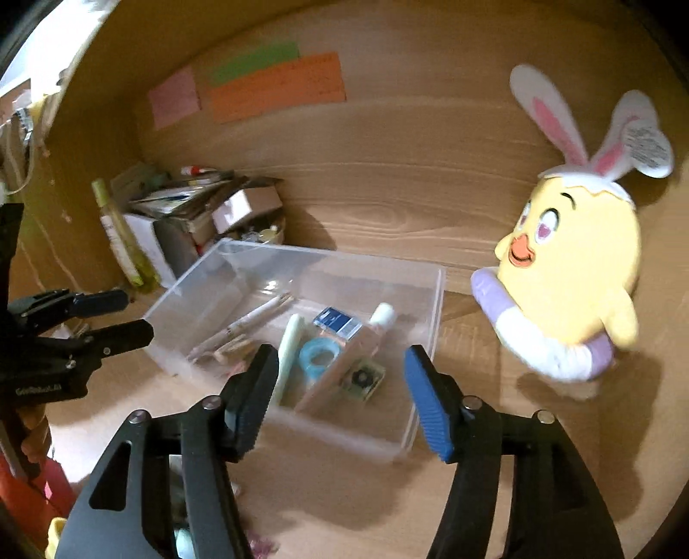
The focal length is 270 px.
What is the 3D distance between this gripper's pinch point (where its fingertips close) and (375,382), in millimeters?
97

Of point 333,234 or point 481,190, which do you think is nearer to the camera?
point 481,190

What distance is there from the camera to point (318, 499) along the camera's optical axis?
0.500ft

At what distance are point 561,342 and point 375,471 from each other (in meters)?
0.167

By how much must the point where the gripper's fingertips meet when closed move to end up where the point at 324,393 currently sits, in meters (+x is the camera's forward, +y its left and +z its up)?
(0.083, 0.014, -0.054)

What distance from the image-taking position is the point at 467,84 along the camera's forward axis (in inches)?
7.31

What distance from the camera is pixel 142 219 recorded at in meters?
0.284

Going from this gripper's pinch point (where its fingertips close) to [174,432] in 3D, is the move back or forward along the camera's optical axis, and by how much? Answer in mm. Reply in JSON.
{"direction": "back", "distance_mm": 69}

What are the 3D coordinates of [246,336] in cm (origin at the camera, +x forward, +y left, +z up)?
(28.6, 10.6, -5.7)

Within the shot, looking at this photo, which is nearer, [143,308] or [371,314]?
[371,314]

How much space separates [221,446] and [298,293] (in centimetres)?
25.9

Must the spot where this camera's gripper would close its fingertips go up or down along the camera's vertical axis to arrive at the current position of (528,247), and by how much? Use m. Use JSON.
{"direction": "up", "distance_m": 0.067}

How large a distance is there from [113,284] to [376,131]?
0.565 meters

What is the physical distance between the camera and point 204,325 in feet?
0.937

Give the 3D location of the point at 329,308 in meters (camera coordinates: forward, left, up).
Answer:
(0.289, 0.011, -0.024)

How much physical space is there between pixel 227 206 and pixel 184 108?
8.59 inches

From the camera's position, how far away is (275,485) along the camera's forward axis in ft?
0.532

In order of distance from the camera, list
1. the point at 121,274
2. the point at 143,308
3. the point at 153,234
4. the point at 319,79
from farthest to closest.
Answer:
1. the point at 121,274
2. the point at 143,308
3. the point at 153,234
4. the point at 319,79

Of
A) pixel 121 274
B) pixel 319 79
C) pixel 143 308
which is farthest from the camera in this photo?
pixel 121 274

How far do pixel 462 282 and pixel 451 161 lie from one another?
0.147m

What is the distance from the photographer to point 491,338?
0.790ft

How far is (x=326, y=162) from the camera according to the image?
311mm

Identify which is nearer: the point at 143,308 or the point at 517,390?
the point at 517,390

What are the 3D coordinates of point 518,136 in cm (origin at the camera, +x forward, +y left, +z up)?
(19.6, -18.5, 15.5)

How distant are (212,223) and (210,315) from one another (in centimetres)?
14.4

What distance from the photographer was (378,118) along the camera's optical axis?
0.250 meters

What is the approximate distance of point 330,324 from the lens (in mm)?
271
